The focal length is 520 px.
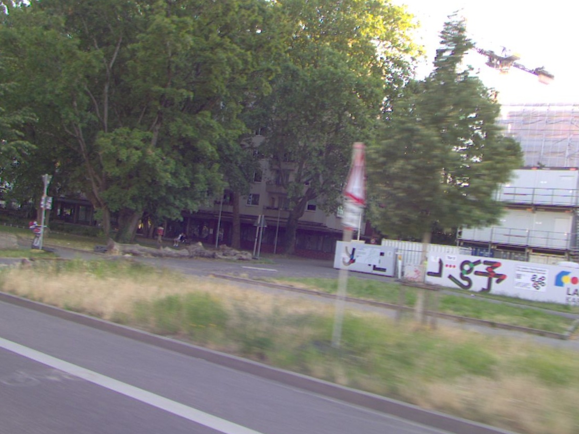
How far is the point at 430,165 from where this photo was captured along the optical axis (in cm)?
961

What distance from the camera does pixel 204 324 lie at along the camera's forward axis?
787 cm

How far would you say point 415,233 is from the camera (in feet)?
35.7

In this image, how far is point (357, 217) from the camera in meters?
7.44

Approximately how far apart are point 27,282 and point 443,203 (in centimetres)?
813

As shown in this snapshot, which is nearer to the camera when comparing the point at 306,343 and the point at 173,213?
the point at 306,343

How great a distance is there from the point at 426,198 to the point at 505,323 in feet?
19.7

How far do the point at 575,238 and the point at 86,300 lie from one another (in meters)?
37.2

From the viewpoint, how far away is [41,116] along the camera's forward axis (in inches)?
1006

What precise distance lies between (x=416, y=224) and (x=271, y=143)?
31.2 m

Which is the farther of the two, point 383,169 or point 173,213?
point 173,213

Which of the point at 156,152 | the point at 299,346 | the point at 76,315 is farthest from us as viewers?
the point at 156,152

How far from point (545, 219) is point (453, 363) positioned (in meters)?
33.5

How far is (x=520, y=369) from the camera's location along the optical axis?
6770 mm

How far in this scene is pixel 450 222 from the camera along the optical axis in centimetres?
973

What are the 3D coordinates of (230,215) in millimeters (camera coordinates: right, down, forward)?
(-7353, -59, 64791)

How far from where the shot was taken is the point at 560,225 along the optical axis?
35673mm

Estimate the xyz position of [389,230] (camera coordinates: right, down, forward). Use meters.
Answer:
(2.12, 0.28, 11.04)

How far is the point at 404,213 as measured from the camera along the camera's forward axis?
9779mm

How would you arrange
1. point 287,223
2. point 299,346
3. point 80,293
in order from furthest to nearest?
point 287,223 → point 80,293 → point 299,346

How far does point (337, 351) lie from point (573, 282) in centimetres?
2362

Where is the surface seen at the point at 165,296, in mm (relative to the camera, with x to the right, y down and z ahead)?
(-2636, 1635, 10928)
